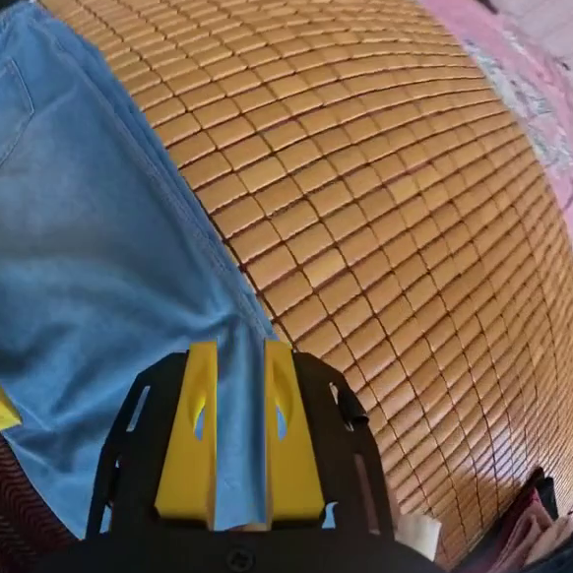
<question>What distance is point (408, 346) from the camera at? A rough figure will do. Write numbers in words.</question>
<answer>Two hundred sixty-four millimetres.</answer>
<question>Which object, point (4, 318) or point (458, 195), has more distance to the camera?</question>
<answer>Point (458, 195).</answer>
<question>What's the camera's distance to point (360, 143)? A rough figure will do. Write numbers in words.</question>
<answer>Two hundred sixty-nine millimetres.</answer>
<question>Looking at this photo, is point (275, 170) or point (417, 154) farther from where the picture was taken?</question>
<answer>Point (417, 154).</answer>
